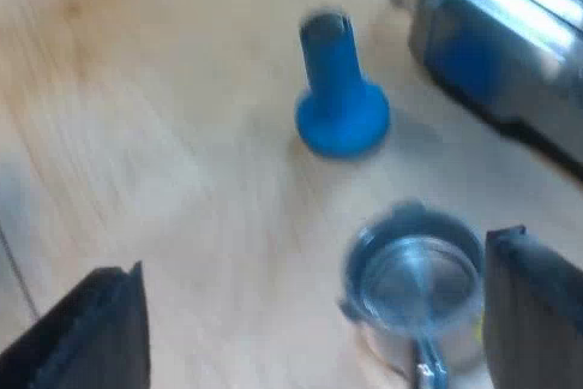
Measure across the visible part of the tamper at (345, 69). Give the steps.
Actual span ≈ 7.4 cm
Opposite edges: (340, 160), (348, 18)
Span in the image = sqrt((348 - 340)^2 + (160 - 18)^2) = 142 px
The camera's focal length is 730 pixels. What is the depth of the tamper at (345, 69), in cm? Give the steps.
Distance from the camera = focal length * actual span / span in the image = 730 * 7.4 / 142 = 38.0 cm
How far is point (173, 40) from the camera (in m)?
0.467
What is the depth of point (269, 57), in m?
0.442
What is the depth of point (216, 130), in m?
0.411
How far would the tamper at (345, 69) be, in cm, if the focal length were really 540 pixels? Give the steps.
Distance from the camera = focal length * actual span / span in the image = 540 * 7.4 / 142 = 28.1 cm
